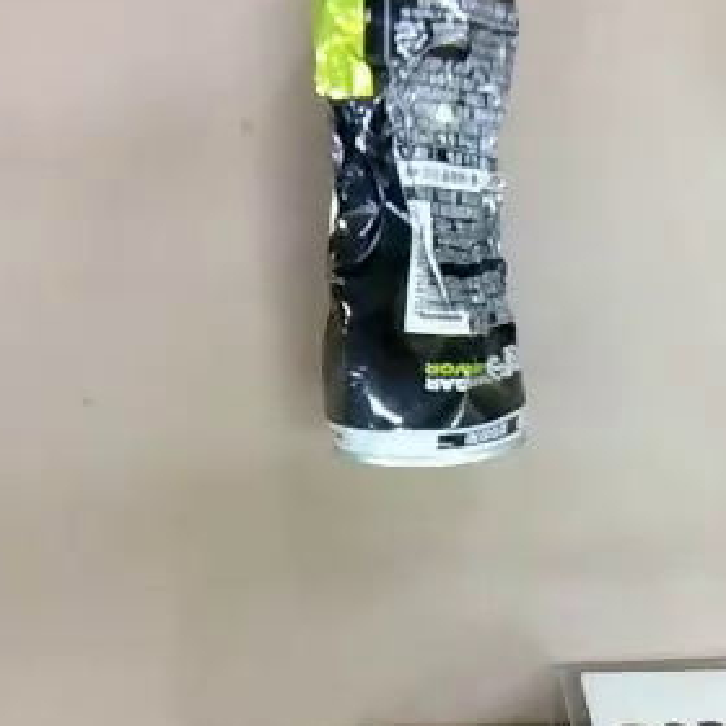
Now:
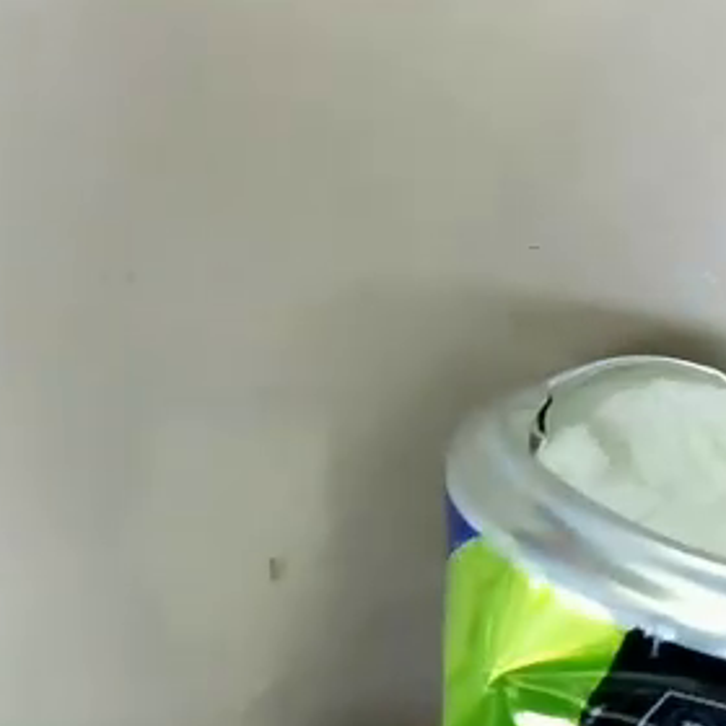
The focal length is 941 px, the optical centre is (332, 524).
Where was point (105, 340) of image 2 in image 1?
[163, 45]
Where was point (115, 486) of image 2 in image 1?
[169, 112]
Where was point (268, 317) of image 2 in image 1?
[235, 23]
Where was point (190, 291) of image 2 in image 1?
[200, 18]
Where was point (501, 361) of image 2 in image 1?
hidden
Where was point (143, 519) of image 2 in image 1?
[184, 126]
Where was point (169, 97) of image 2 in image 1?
out of view
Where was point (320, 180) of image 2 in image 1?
out of view
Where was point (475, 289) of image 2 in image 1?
out of view
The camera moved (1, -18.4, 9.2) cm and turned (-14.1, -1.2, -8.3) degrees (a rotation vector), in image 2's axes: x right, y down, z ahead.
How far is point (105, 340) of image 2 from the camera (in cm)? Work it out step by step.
Match in image 1: (163, 45)
Lens distortion: too large to triangulate
Depth by eye ~ 12.3 cm
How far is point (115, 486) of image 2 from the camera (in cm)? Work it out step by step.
Match in image 1: (169, 112)
Lens distortion: too large to triangulate
Depth by eye ~ 13.3 cm
